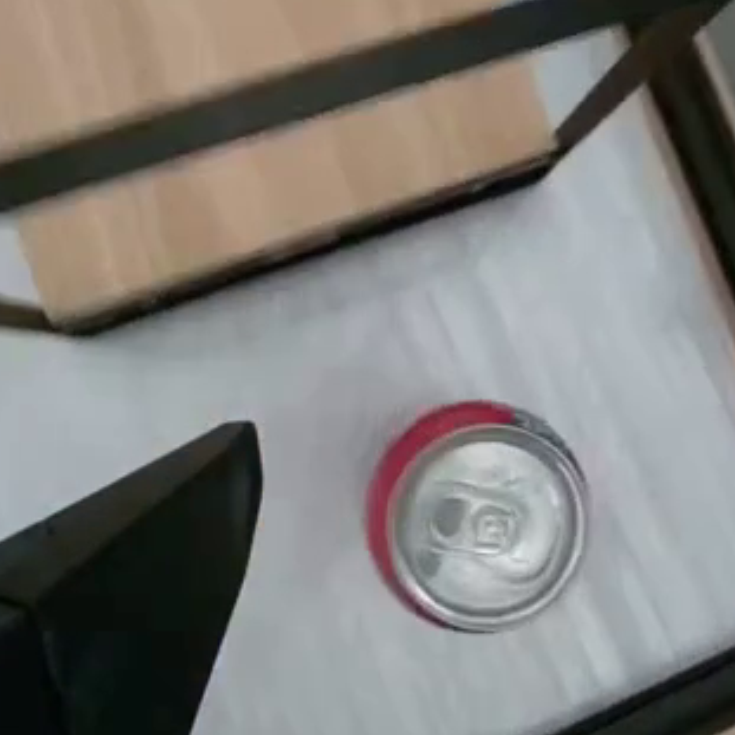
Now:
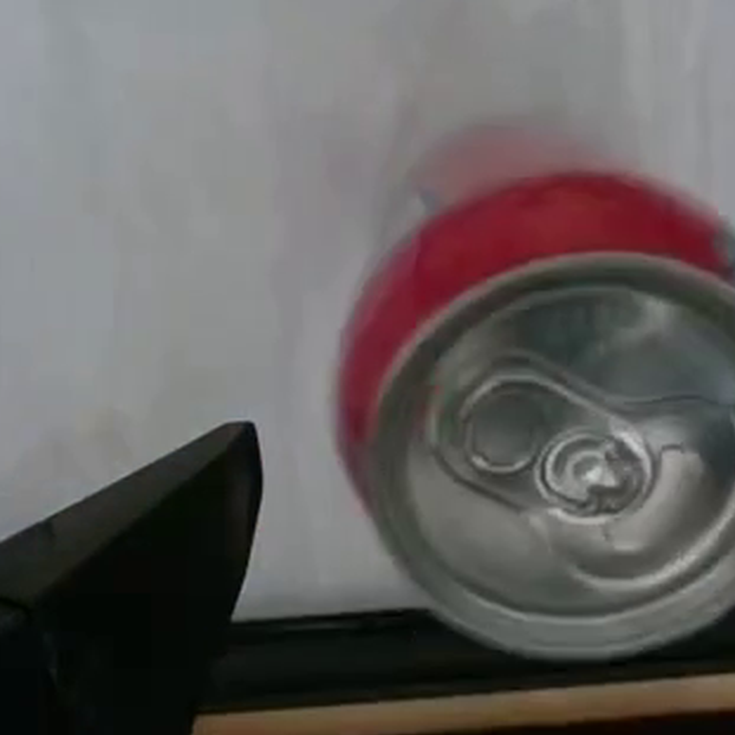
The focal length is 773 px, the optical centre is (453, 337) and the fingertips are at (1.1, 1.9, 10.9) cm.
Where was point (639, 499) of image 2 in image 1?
[514, 541]
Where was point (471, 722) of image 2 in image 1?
out of view
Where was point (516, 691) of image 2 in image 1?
out of view
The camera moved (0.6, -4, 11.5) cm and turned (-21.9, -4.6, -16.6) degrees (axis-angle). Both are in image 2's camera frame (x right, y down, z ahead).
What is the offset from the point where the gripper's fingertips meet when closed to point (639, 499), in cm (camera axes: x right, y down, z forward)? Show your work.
In image 1: (514, 541)
Lens distortion: small
Without the rotation = (514, 541) rotated by (21.9, 4.6, 16.6) degrees = (557, 262)
Parallax in y = 262 - 499 = -237 px
Pixels from centre = 262 - 337 = -75 px
Depth = (focal length * move down - pixels from centre * move ahead) / parallax = (773 * (-4) - (-75) * 11.5) / (-237) = (-3092 - (-862.5)) / (-237) = -2229.5 / (-237) = 9.4 cm
Right of the camera = (x - centre x) * depth / focal length = (639 - 453) * 9.4 / 773 = 2.3 cm
Down from the camera = (y - centre y) * depth / focal length = (499 - 337) * 9.4 / 773 = 2.0 cm
Offset = (right, down, depth) - fingertips = (2.3, 2.0, 9.4) - (1.1, 1.9, 10.9) = (1.2, 0.1, -1.5) cm
Would closing now pinch that exact spot? yes
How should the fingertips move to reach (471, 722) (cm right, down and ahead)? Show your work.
In image 1: out of view, so can't triangulate
Depth by eye: about 25.8 cm
Right of the camera: about 0.6 cm
Down from the camera: about 13.0 cm
Offset = (right, down, depth) - fingertips = (0.6, 13.0, 25.8) - (1.1, 1.9, 10.9) = (-0.5, 11.1, 14.9) cm
Would closing now pinch that exact spot? no
